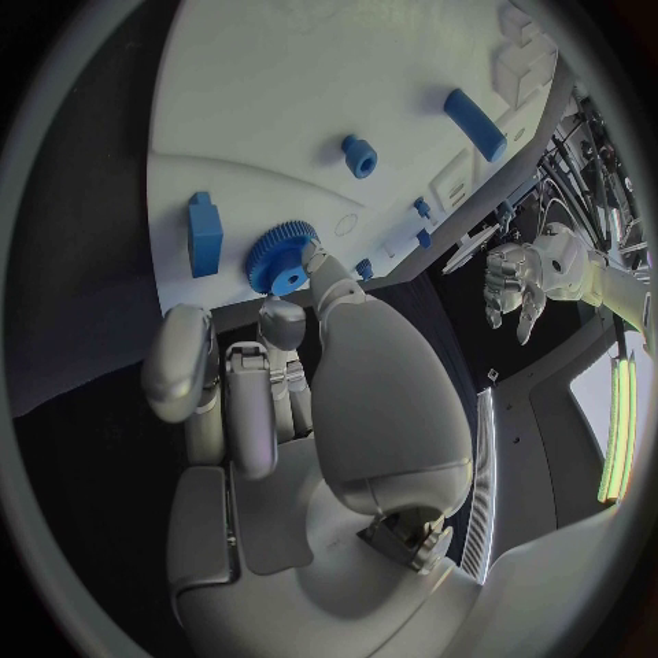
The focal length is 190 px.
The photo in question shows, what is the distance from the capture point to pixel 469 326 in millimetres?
2494

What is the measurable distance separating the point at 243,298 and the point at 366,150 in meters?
0.139

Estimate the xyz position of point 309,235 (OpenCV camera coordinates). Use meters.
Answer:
(-0.010, -0.051, 0.119)

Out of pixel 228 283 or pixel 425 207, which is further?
pixel 425 207

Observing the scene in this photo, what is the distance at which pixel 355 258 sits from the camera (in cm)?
22.5

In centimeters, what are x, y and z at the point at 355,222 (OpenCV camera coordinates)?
(2.9, -7.8, 15.6)

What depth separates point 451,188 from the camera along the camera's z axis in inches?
6.41

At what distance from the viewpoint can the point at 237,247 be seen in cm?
10.5

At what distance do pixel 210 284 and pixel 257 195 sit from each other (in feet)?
0.221

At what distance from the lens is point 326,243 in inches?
6.32

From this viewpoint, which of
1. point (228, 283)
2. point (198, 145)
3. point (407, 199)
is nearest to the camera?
point (198, 145)

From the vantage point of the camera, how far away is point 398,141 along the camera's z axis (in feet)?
0.270

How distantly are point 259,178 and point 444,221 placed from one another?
13.61 inches

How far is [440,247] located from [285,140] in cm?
57.0

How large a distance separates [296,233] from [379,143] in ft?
0.217

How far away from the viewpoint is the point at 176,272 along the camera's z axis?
0.292ft

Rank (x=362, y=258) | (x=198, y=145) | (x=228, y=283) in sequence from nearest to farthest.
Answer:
(x=198, y=145), (x=228, y=283), (x=362, y=258)

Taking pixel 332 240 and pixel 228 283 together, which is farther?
pixel 332 240

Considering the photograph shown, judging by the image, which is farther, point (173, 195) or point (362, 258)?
point (362, 258)

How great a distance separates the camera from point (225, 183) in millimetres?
66

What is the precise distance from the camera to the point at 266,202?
89mm

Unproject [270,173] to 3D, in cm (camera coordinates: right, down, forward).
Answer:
(-2.6, -6.0, 7.5)

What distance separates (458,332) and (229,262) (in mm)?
3347
